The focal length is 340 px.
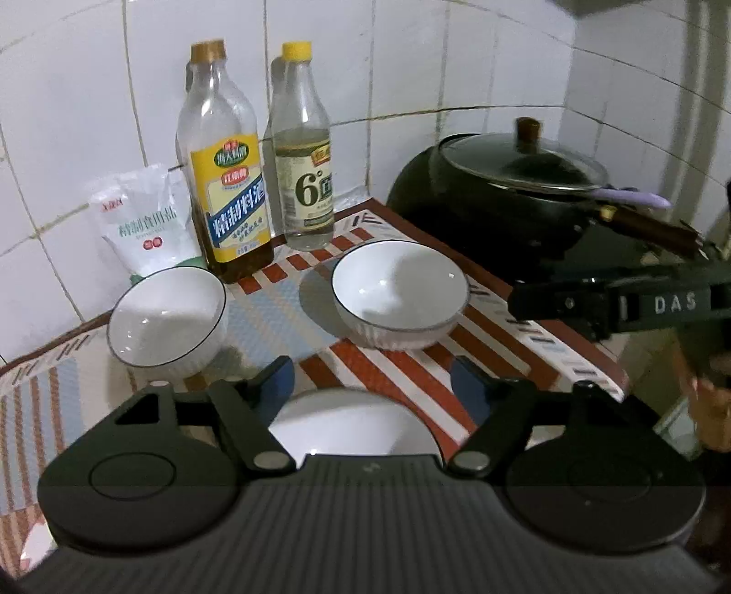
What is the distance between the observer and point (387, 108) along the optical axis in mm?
460

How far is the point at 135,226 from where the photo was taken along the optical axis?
0.981 feet

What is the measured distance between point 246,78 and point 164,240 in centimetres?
19.8

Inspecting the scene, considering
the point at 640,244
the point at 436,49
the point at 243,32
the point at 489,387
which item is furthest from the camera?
the point at 640,244

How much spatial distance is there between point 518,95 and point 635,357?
3.059 ft

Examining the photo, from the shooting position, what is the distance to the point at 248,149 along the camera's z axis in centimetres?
30.8

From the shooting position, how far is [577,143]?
33.35 inches

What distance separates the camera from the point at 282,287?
0.37 meters

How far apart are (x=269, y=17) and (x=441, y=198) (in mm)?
324

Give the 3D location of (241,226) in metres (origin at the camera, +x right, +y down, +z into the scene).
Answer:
(-0.136, -0.060, 0.344)

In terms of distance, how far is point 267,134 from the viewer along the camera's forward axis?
0.37m

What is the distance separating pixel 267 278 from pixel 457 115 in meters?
0.45

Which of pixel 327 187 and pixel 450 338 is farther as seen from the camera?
pixel 327 187

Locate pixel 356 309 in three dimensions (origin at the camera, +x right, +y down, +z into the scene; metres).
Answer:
(-0.011, 0.025, 0.320)

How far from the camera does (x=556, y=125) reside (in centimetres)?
85.0

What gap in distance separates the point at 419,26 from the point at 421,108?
0.14 metres

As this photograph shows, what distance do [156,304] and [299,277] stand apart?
0.16 metres

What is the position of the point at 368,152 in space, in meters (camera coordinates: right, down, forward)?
(-0.001, -0.195, 0.486)

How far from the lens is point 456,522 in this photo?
4.3 cm

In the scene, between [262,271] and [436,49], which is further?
[436,49]

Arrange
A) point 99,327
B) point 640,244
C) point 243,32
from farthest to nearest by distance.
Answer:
point 640,244, point 99,327, point 243,32

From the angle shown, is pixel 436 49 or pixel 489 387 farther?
pixel 436 49

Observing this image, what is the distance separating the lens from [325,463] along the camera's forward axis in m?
0.06
